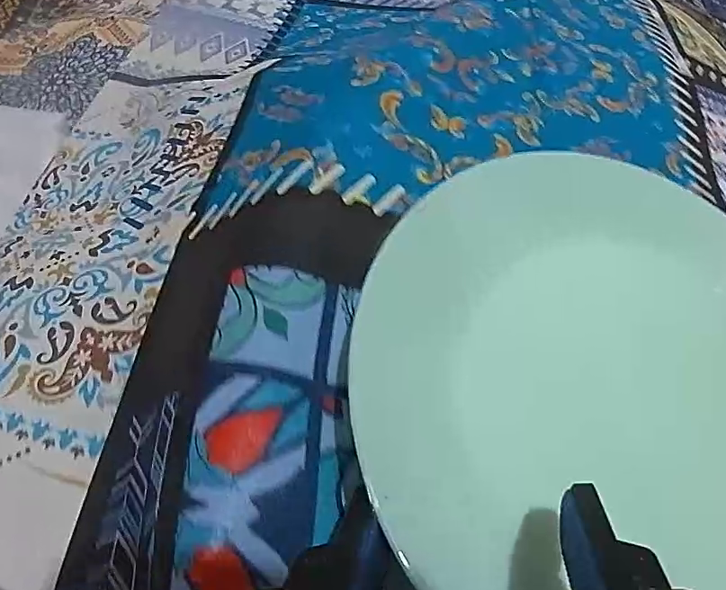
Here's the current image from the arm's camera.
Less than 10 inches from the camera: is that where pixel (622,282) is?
Yes

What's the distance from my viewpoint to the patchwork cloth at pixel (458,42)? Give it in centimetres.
20.9 centimetres.

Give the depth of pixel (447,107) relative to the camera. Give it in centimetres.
Looks like 19.1 centimetres.

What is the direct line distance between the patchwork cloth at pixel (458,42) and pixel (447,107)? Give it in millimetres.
~41 millimetres

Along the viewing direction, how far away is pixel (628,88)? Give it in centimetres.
23.3 centimetres from the camera.

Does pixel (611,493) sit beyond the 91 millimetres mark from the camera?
Yes

